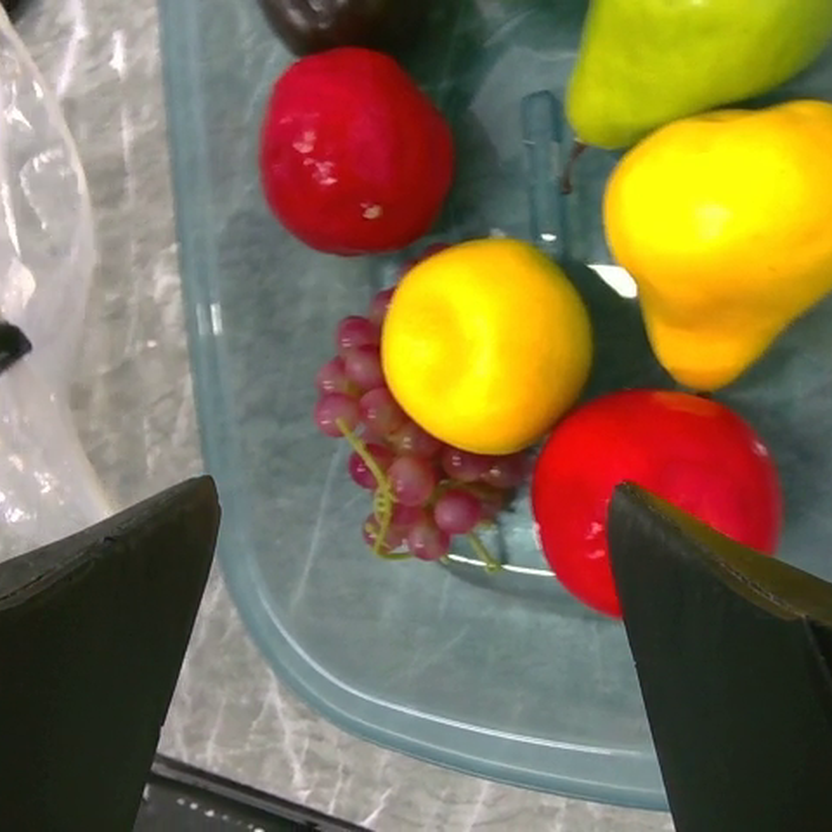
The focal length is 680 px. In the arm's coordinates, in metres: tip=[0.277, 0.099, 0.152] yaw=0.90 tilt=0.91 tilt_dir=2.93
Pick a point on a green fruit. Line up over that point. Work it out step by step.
Green fruit: pixel (657, 61)
Spot straight below the gripper: (541, 450)
Error right in the picture ≈ 0.031 m
Error up in the picture ≈ 0.118 m
Picture right, in the arm's axes = (cos(yaw), sin(yaw)) = (cos(0.90), sin(0.90)) = (0.622, 0.783)
Picture up, in the arm's axes = (-sin(yaw), cos(yaw)) = (-0.783, 0.622)
Move = error right · picture right + error up · picture up = 0.031 · (0.622, 0.783) + 0.118 · (-0.783, 0.622) = (-0.073, 0.098) m
New position = tip + move = (0.277, 0.099) + (-0.073, 0.098) = (0.204, 0.197) m
Distance to move = √((-0.073)² + 0.098²) = 0.122 m
Lined up to begin with (within 0.02 m)? 0.122 ≥ 0.02, so no
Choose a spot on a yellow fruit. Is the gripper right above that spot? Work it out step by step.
Yellow fruit: pixel (484, 347)
Spot straight below the gripper: (541, 450)
Error right in the picture ≈ -0.016 m
Error up in the picture ≈ 0.033 m
Picture right, in the arm's axes = (cos(yaw), sin(yaw)) = (cos(0.90), sin(0.90)) = (0.622, 0.783)
Picture up, in the arm's axes = (-sin(yaw), cos(yaw)) = (-0.783, 0.622)
Move = error right · picture right + error up · picture up = -0.016 · (0.622, 0.783) + 0.033 · (-0.783, 0.622) = (-0.036, 0.008) m
New position = tip + move = (0.277, 0.099) + (-0.036, 0.008) = (0.241, 0.107) m
Distance to move = √((-0.036)² + 0.008²) = 0.037 m
Lined up (within 0.02 m)? 0.037 ≥ 0.02, so no
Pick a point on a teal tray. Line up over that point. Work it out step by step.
Teal tray: pixel (465, 668)
Spot straight below the gripper: (541, 450)
Error right in the picture ≈ -0.059 m
Error up in the picture ≈ -0.113 m
Picture right, in the arm's axes = (cos(yaw), sin(yaw)) = (cos(0.90), sin(0.90)) = (0.622, 0.783)
Picture up, in the arm's axes = (-sin(yaw), cos(yaw)) = (-0.783, 0.622)
Move = error right · picture right + error up · picture up = -0.059 · (0.622, 0.783) + (-0.113) · (-0.783, 0.622) = (0.052, -0.116) m
New position = tip + move = (0.277, 0.099) + (0.052, -0.116) = (0.329, -0.017) m
Distance to move = √(0.052² + (-0.116)²) = 0.127 m
Lined up to begin with (within 0.02 m)? 0.127 ≥ 0.02, so no
